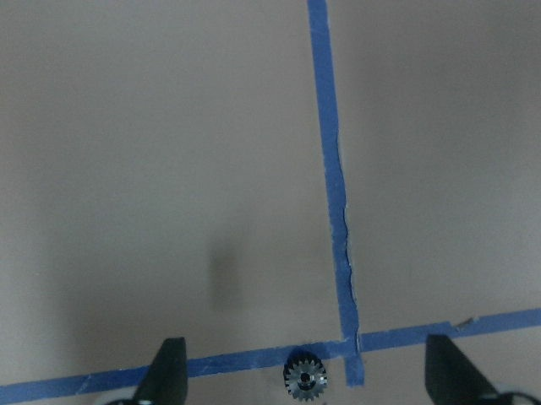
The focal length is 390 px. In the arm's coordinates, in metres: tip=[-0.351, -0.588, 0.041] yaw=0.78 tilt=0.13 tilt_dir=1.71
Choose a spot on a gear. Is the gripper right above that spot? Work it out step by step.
Gear: at (305, 375)
Where the gripper would land: (290, 312)
Error right in the image ≈ 0.007 m
Error up in the image ≈ -0.032 m
Image right, in the arm's axes = (cos(yaw), sin(yaw)) = (cos(0.78), sin(0.78)) = (0.711, 0.703)
Image up, in the arm's axes = (-sin(yaw), cos(yaw)) = (-0.703, 0.711)
Move = error right · image right + error up · image up = 0.007 · (0.711, 0.703) + (-0.032) · (-0.703, 0.711) = (0.027, -0.018) m
New position = tip + move = (-0.351, -0.588) + (0.027, -0.018) = (-0.324, -0.606) m
Distance to move = √(0.027² + (-0.018)²) = 0.032 m
Lined up (within 0.02 m)? 0.032 ≥ 0.02, so no
